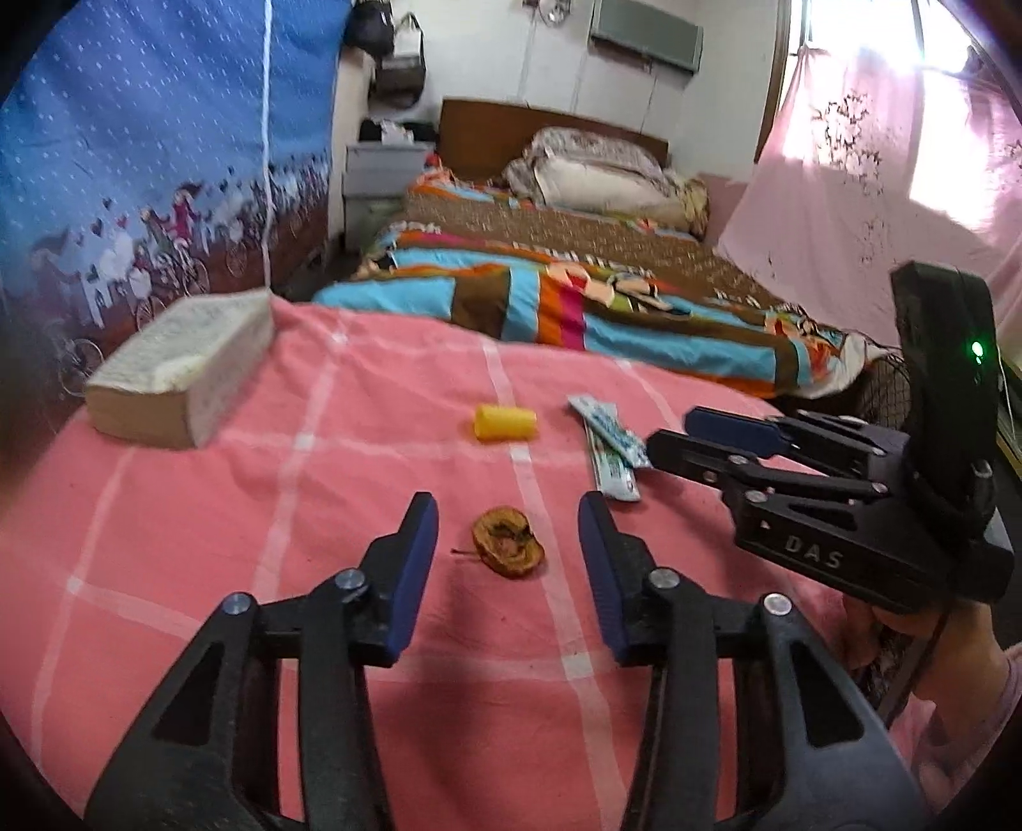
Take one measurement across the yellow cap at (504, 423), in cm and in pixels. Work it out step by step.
True size ≈ 3.2 cm
Edges: (472, 423), (537, 423)
Size in pixels = 537 − 472 = 65 px
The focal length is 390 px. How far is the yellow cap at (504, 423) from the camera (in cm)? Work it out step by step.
Distance = focal length × true size ÷ size in pixels = 390 × 3.2 ÷ 65 = 19.2 cm
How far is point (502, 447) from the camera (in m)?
0.187
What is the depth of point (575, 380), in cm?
24.5
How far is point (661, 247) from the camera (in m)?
1.313
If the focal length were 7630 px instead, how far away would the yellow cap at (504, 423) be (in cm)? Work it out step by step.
Distance = focal length × true size ÷ size in pixels = 7630 × 3.2 ÷ 65 = 375.6 cm
